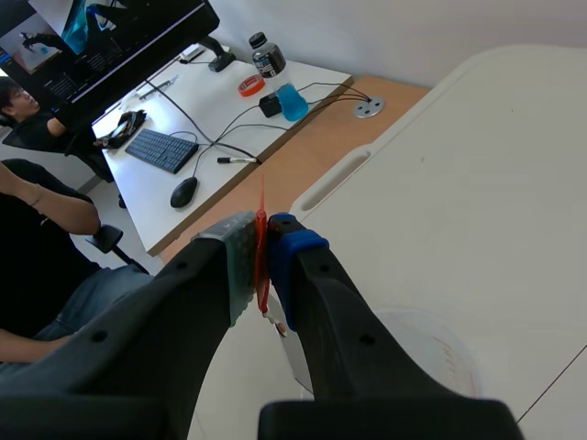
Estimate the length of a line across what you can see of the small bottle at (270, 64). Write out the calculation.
Actual size ≈ 23.3 cm
Opposite edges: (255, 34), (299, 119)
Size in the image = √((299 − 255)² + (119 − 34)²) = 96 px
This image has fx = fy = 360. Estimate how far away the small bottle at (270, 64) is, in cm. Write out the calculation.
Depth = focal length × actual size / size in the image = 360 × 23.3 / 96 = 87.4 cm
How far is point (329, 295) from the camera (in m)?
0.079
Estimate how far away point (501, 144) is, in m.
0.347
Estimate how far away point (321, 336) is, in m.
0.076
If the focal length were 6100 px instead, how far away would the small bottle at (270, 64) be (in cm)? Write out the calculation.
Depth = focal length × actual size / size in the image = 6100 × 23.3 / 96 = 1480.5 cm
